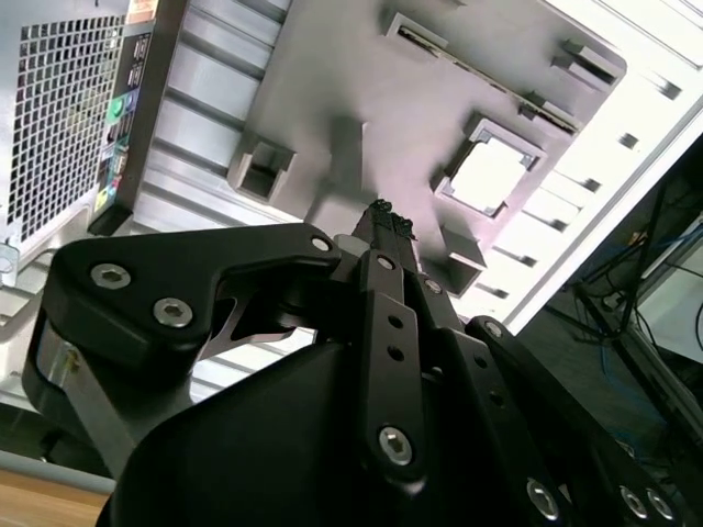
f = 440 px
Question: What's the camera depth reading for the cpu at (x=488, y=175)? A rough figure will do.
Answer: 314 millimeters

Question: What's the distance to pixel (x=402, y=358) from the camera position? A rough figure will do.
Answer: 84 millimeters

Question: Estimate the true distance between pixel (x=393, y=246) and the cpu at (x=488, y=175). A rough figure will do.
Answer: 199 millimeters

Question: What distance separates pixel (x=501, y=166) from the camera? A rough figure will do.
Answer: 311 millimeters

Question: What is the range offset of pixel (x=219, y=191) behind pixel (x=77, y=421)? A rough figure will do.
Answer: 267 millimeters

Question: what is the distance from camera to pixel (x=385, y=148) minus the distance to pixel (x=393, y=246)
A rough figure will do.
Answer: 177 millimeters

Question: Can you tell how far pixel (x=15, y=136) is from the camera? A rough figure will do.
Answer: 183 millimeters

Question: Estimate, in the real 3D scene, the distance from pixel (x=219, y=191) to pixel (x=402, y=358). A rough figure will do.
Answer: 297 millimeters

